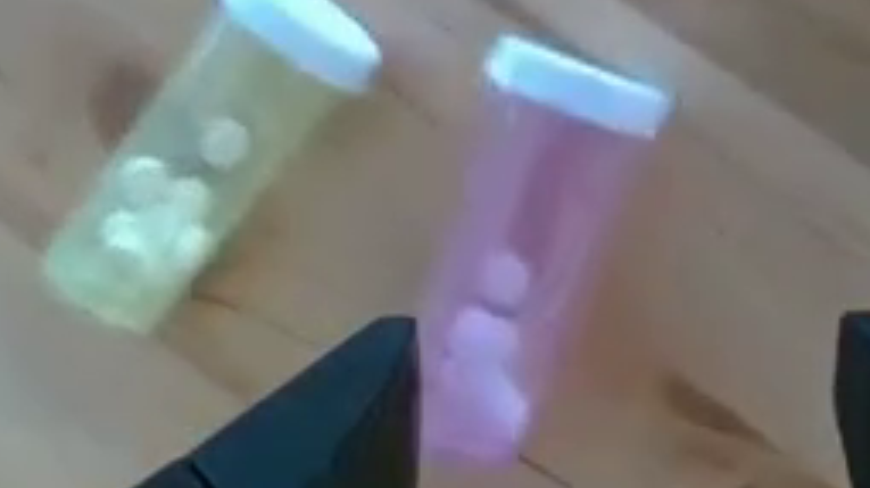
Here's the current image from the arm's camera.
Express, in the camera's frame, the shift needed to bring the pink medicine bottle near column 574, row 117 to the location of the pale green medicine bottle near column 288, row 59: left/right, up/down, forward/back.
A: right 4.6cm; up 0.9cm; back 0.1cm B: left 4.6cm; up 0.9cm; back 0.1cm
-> B
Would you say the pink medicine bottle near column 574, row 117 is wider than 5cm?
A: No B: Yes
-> A
